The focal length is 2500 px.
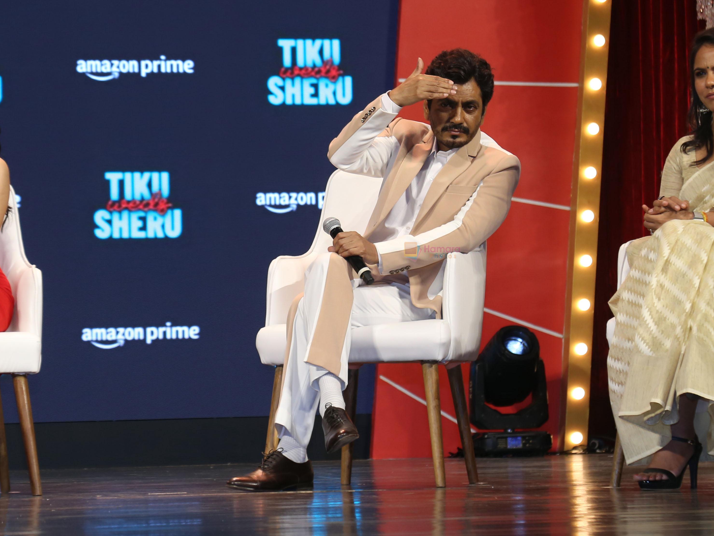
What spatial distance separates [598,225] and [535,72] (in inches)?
27.0

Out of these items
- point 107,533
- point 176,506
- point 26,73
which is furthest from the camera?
point 26,73

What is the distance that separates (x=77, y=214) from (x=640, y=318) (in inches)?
165

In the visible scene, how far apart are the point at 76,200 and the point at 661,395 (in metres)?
4.43

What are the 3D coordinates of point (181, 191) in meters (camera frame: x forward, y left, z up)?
(9.98, 0.70, 0.30)

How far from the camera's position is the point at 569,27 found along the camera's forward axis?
33.6 feet

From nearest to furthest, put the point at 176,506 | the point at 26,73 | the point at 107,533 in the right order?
the point at 107,533 → the point at 176,506 → the point at 26,73

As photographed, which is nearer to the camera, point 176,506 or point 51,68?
point 176,506

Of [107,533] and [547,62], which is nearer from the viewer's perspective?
[107,533]

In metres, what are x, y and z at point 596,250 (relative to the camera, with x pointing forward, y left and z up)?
(10.12, -0.97, 0.07)

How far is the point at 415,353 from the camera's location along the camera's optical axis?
677cm

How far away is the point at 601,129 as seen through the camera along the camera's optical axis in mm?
10158

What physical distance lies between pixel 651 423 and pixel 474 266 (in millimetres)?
1059

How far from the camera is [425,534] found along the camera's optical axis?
3.96m

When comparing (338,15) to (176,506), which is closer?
(176,506)

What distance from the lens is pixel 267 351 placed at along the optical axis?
23.2 feet

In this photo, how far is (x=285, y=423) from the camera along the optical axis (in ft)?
21.3

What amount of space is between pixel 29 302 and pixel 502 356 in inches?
105

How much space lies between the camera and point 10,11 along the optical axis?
9781 mm

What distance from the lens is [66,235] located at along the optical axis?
984 centimetres

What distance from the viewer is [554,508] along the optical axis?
5.04 metres

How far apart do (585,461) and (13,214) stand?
231 cm

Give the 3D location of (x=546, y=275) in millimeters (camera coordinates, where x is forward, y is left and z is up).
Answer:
(10177, -772, -30)
